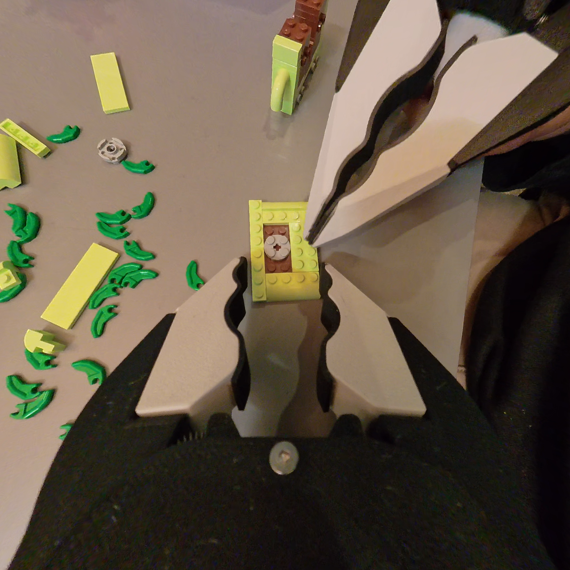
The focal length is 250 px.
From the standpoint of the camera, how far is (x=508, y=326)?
0.15 metres

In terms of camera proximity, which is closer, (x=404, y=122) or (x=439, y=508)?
(x=439, y=508)

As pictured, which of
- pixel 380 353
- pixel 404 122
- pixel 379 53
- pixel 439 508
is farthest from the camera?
pixel 404 122

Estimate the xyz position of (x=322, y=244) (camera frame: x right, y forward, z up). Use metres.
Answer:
(0.020, 0.128, 0.021)

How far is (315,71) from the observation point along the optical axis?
0.19m

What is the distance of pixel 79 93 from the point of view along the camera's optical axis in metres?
0.17

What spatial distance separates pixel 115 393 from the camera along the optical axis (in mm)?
66

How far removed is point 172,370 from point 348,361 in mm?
52

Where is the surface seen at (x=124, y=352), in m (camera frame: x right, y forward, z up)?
(-0.088, 0.137, -0.037)

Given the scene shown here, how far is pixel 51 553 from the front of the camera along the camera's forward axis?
0.04 metres

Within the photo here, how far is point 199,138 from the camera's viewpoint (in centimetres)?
17.2

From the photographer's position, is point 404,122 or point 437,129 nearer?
point 437,129

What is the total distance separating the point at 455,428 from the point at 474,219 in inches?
6.59

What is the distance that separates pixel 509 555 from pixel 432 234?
0.539 feet

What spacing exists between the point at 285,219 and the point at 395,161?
71 mm

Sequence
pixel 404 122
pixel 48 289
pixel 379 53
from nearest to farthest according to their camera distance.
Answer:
pixel 379 53 < pixel 48 289 < pixel 404 122

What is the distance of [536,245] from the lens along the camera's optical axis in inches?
6.34

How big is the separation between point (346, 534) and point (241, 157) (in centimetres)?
18.8

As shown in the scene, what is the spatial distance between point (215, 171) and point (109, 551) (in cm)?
17.5

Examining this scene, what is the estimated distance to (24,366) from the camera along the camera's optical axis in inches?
5.18

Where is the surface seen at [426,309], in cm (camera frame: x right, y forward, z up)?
(8.9, 15.4, -1.6)

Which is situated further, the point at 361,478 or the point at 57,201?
the point at 57,201

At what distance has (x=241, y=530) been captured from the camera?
0.133 ft
